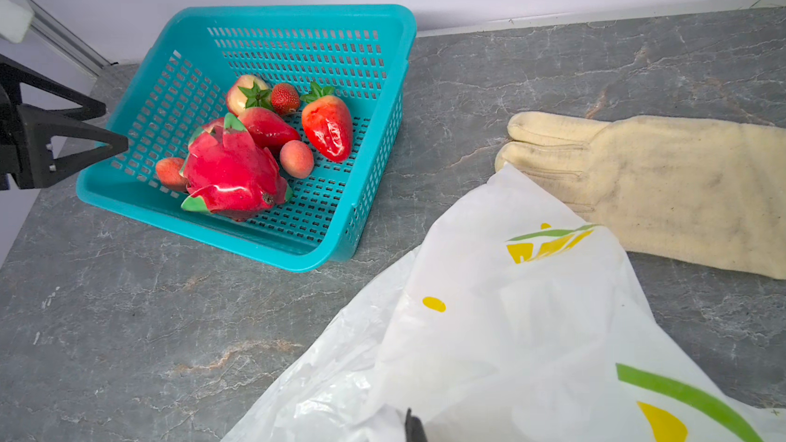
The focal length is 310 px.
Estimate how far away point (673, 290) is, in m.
0.272
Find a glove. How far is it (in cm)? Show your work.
Position in the image: (674, 191)
Endpoints: (645, 253), (661, 117)
Size in pixels = √((661 - 645)² + (253 - 117)²) = 137 px
True size ≈ 13.0 cm
Depth = focal length × true size / size in pixels = 310 × 13.0 / 137 = 29.4 cm
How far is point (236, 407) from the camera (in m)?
0.343
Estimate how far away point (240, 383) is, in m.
0.351
